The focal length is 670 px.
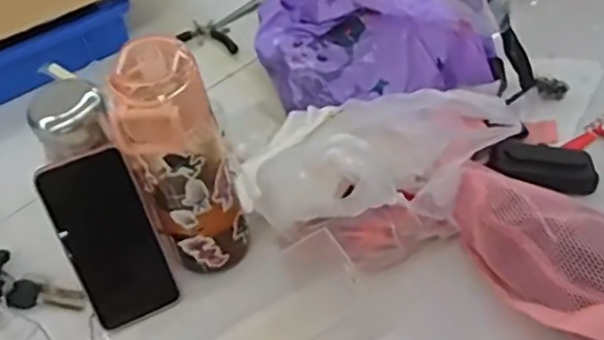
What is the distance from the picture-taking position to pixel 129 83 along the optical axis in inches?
19.31

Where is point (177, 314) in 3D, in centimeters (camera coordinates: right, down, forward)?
(-11.2, 13.0, 62.1)

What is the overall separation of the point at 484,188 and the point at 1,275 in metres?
0.460

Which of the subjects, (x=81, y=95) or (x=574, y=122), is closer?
(x=81, y=95)

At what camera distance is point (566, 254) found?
0.561m

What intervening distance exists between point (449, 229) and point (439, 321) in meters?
0.084

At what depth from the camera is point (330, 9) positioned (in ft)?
2.494

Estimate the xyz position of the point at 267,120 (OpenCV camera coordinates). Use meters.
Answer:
(-0.039, -0.057, 0.762)

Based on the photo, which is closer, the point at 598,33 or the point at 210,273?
the point at 210,273

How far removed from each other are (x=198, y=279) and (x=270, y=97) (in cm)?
26.0

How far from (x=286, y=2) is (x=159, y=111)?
384 millimetres

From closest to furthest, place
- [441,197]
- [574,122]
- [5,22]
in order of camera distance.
1. [441,197]
2. [574,122]
3. [5,22]

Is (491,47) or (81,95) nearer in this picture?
(81,95)

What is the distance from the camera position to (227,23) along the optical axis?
2.929 feet

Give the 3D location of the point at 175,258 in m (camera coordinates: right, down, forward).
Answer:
(-0.119, 0.083, 0.647)

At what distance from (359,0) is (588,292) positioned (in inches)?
14.49

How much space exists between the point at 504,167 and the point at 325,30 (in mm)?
258

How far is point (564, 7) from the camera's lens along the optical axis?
35.87 inches

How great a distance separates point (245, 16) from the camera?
893 millimetres

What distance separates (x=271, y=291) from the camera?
2.053 ft

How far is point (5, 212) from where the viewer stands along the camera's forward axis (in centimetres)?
66.7

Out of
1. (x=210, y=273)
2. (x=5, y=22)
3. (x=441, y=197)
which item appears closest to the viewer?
(x=441, y=197)

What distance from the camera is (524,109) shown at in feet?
2.433
